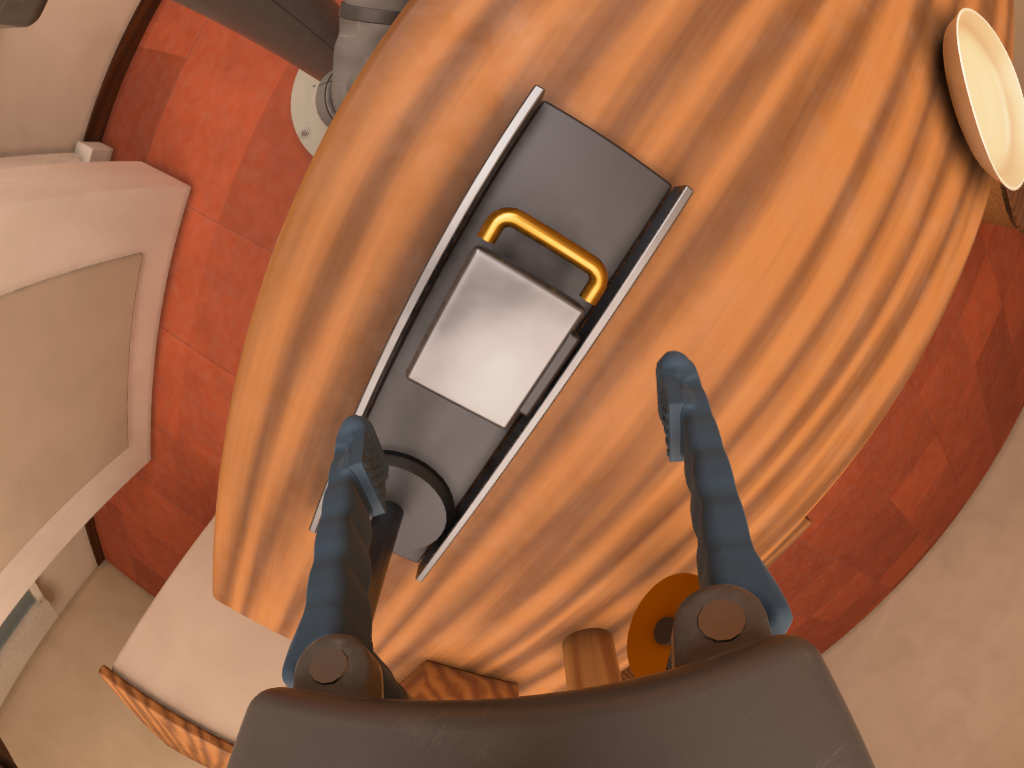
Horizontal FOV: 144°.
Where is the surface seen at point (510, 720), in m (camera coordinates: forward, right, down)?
(0.043, 0.000, 0.046)

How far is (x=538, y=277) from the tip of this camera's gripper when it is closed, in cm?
11.3

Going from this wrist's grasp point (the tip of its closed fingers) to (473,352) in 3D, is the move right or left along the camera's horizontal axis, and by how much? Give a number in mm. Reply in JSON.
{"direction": "left", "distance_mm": 26}

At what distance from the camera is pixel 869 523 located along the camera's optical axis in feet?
5.55

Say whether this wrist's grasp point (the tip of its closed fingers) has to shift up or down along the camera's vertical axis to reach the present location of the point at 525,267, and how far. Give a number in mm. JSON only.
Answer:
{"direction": "up", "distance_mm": 95}

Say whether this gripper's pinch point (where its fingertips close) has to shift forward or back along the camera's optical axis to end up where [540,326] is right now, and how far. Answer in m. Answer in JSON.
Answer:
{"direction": "forward", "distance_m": 0.073}

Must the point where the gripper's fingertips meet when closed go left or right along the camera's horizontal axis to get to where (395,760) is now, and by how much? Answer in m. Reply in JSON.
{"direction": "left", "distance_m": 0.018}

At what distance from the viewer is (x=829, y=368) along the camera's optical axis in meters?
0.32

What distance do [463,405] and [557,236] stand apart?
0.410 ft

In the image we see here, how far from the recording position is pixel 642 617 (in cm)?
35.5

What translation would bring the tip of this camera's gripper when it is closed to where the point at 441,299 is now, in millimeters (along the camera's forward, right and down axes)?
(108, -52, -74)

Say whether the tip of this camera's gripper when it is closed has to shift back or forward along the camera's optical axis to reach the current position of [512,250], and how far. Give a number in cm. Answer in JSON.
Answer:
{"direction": "forward", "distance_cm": 9.5}

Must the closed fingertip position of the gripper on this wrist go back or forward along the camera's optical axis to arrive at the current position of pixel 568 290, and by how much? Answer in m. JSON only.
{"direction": "forward", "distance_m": 0.106}

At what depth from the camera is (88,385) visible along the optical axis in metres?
0.84

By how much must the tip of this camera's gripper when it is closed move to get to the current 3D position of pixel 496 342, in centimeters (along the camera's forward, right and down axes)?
(7.7, -1.1, -4.0)

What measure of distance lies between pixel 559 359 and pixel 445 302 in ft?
0.26

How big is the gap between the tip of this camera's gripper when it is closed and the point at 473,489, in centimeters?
18.7

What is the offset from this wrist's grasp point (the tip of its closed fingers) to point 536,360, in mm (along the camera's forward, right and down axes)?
(82, 14, -29)

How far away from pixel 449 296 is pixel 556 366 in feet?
0.27

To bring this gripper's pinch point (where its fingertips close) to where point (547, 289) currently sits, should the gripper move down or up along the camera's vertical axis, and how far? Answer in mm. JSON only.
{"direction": "up", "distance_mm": 71}
